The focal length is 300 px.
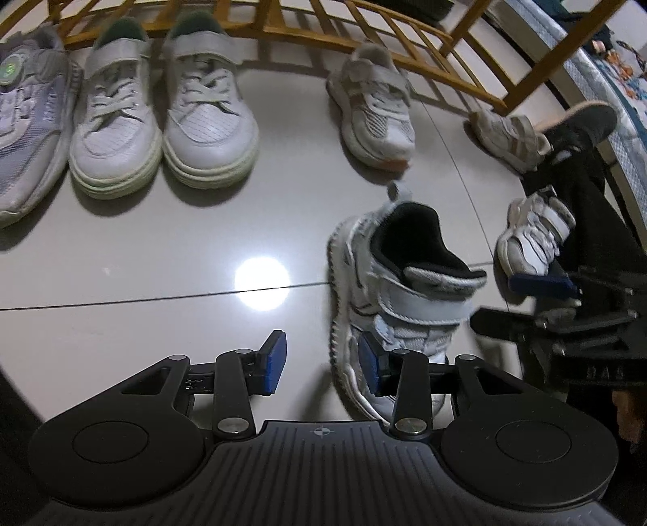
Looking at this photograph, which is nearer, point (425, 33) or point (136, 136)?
point (136, 136)

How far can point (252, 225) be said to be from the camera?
0.721ft

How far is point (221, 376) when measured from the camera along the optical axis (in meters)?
0.083

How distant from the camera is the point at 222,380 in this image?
82mm

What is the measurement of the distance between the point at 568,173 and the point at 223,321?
0.520m

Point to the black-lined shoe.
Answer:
(400, 291)

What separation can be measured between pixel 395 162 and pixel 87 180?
0.829ft

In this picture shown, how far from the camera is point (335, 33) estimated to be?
29.4 cm

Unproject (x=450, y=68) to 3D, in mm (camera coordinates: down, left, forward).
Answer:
(-311, -205, 365)

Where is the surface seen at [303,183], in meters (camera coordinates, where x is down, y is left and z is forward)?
(-0.070, 0.013, 0.248)

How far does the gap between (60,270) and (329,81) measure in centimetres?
32.1

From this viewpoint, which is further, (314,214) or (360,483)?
(314,214)

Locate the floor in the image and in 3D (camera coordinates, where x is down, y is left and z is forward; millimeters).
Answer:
(162, 263), at (-2, 107, 187)

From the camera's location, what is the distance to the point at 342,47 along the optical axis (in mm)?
276

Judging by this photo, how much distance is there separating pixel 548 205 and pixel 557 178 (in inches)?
6.43

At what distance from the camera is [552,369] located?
107 mm

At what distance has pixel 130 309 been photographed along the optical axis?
169 mm

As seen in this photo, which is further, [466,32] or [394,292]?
[466,32]

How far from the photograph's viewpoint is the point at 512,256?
0.273m
